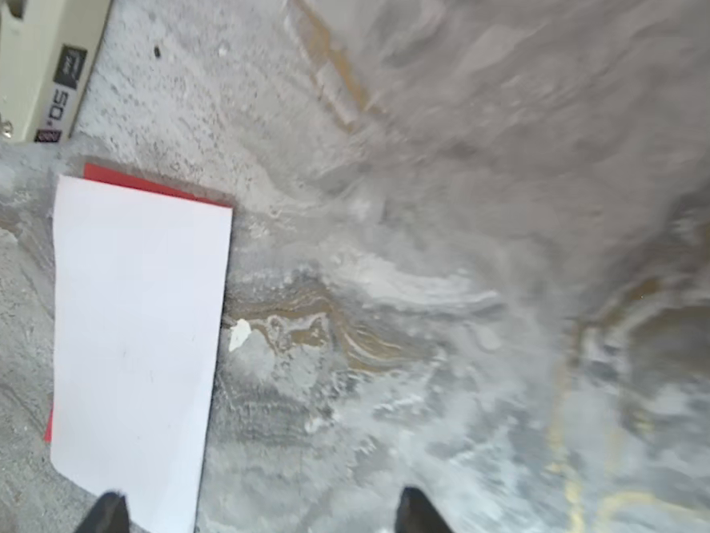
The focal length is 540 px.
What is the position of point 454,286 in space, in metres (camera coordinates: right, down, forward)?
(0.026, 0.004, 0.159)

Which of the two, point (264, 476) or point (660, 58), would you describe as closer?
point (660, 58)

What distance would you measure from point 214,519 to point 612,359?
0.146m

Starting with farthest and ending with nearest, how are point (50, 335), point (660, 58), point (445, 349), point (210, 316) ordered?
point (50, 335) > point (210, 316) > point (445, 349) > point (660, 58)

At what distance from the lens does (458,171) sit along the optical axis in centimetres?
15.5

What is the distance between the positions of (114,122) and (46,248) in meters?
0.069

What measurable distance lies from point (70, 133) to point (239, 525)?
16.3 cm

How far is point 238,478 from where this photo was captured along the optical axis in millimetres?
198

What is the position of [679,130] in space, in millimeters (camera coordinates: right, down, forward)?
(72, -30, 136)

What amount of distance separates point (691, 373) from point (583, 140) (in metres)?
0.055

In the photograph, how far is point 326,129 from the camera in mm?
168

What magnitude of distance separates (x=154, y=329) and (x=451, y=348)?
10.8 cm

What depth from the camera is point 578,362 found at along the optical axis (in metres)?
0.150

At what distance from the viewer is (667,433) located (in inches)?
5.71

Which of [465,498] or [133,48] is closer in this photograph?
[465,498]

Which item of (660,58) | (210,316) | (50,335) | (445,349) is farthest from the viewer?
(50,335)

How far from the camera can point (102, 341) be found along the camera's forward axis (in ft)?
0.686

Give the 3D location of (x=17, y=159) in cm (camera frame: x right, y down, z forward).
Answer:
(-16.3, -4.8, 23.1)

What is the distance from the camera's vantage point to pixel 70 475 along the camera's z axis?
0.756 ft

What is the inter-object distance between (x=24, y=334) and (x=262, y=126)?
163mm

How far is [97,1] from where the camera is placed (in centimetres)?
18.7

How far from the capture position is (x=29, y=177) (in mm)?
229

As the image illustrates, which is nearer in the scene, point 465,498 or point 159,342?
point 465,498
